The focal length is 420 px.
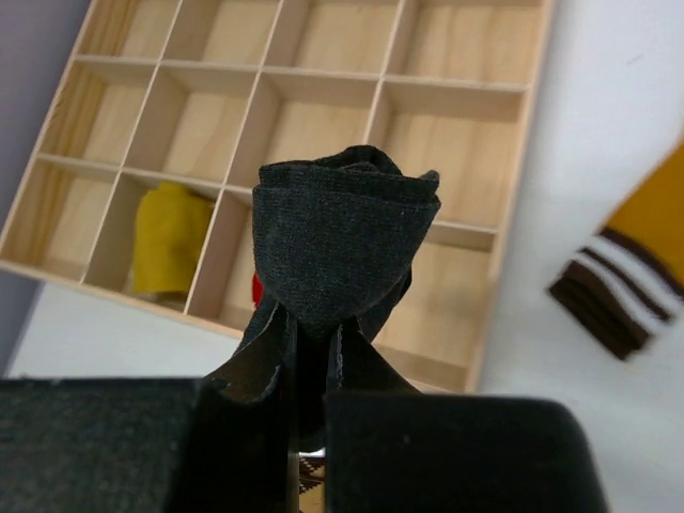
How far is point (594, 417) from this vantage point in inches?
11.16

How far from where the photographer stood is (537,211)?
1.048ft

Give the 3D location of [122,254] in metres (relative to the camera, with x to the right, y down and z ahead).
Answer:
(-0.207, -0.004, 0.396)

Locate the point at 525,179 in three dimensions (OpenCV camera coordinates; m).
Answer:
(0.145, -0.063, 0.327)

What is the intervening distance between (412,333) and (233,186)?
18.6 centimetres

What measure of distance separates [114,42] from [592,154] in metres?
0.494

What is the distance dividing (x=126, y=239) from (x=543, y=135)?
379mm

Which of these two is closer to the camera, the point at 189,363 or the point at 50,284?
the point at 189,363

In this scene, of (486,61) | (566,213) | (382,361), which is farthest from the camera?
(486,61)

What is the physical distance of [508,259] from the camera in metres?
0.318

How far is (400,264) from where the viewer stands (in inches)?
4.80

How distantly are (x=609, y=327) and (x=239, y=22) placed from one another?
439 millimetres

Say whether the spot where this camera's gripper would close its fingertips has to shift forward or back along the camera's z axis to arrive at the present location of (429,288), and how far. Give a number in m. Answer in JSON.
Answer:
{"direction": "forward", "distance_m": 0.178}

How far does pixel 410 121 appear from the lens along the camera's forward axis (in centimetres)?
35.8

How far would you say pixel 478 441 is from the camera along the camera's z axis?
0.098ft

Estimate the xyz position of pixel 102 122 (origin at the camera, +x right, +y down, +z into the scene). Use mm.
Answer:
(-263, -151, 457)

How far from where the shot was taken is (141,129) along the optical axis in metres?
0.391

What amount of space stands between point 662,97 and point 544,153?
92 mm

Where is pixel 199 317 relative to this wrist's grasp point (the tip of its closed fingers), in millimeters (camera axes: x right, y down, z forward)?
(-105, 29, 180)

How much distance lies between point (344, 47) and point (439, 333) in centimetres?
27.8

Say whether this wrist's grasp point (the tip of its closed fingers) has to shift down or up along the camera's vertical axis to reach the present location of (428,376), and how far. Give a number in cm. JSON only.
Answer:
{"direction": "down", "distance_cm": 7.1}

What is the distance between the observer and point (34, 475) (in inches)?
1.15

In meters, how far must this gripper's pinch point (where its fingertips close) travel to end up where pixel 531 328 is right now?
0.216

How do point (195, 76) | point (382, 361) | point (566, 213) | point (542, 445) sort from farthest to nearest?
1. point (195, 76)
2. point (566, 213)
3. point (382, 361)
4. point (542, 445)

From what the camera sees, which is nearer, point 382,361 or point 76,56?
point 382,361

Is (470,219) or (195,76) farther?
(195,76)

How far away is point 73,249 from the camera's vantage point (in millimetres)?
431
